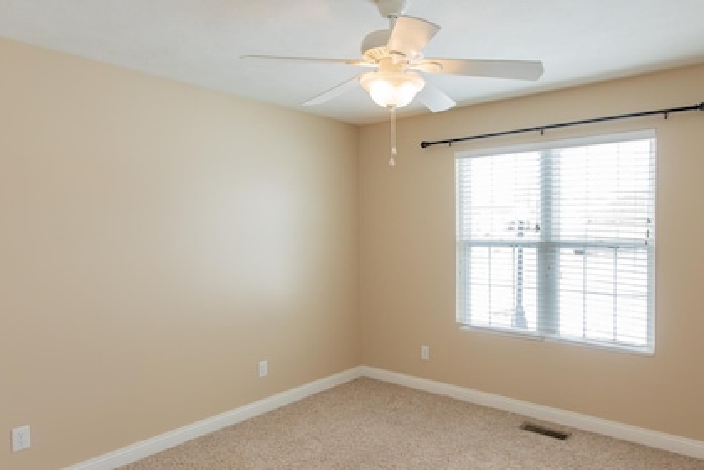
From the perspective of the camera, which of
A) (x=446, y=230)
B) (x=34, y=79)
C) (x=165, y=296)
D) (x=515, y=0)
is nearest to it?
(x=515, y=0)

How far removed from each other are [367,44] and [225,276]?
2236 mm

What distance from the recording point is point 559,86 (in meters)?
3.31

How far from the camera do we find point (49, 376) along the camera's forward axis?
2.86m

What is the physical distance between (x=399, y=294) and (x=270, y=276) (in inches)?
46.3

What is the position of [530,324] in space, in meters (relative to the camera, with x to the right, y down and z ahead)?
(1.37, 0.68, 3.64)

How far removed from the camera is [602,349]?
10.6 feet

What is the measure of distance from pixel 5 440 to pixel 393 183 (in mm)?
3139

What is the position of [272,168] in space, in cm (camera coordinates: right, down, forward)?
(-61, -52, 399)

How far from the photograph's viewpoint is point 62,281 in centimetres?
291

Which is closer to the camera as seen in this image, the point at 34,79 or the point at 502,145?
the point at 34,79

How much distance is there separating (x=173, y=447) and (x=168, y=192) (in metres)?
1.67

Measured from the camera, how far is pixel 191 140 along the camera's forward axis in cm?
349

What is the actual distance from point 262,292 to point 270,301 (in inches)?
4.3

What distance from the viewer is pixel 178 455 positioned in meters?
3.21

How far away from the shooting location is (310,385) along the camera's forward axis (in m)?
4.25

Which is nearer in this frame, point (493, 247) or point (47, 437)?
point (47, 437)

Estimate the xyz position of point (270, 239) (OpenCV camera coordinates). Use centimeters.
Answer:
(-63, 4, 399)

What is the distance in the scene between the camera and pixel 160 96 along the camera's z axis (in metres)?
3.33

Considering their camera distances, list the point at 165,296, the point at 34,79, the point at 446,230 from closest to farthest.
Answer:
the point at 34,79
the point at 165,296
the point at 446,230

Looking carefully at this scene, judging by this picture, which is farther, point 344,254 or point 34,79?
point 344,254

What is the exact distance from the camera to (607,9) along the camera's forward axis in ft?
6.98

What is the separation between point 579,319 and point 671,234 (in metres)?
0.85
